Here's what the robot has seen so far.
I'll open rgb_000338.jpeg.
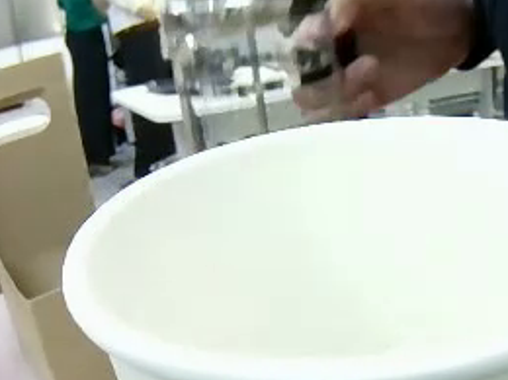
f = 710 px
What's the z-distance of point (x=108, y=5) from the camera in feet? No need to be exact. 14 ft
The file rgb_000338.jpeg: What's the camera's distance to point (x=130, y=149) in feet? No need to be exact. 16 ft
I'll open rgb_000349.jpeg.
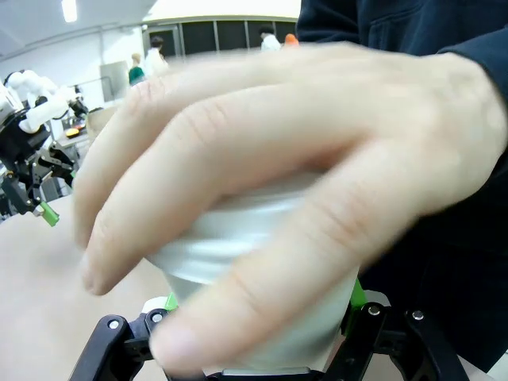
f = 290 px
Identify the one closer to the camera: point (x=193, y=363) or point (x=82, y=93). point (x=193, y=363)
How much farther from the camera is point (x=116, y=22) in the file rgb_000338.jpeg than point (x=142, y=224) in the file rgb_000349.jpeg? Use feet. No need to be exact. 14 ft
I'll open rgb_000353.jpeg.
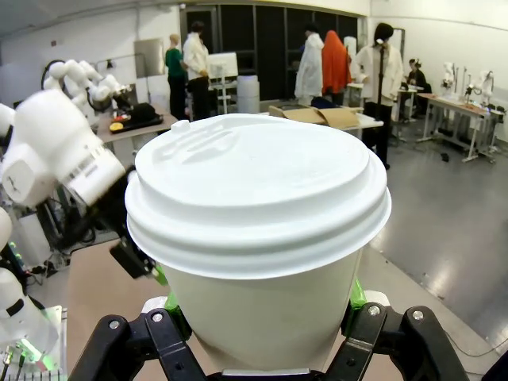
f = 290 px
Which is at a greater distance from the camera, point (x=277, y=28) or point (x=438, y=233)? point (x=277, y=28)
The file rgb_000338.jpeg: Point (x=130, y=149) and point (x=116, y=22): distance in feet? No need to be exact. 3 ft
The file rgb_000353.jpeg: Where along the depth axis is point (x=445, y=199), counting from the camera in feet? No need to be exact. 9 ft
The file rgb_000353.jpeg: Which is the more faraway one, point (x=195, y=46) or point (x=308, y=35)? point (x=195, y=46)
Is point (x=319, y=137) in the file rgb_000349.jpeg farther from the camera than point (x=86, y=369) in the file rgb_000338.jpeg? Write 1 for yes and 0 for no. 0
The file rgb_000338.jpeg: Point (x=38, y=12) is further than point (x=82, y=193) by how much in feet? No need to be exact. 18 ft
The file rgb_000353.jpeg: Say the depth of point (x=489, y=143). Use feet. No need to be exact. 12 ft
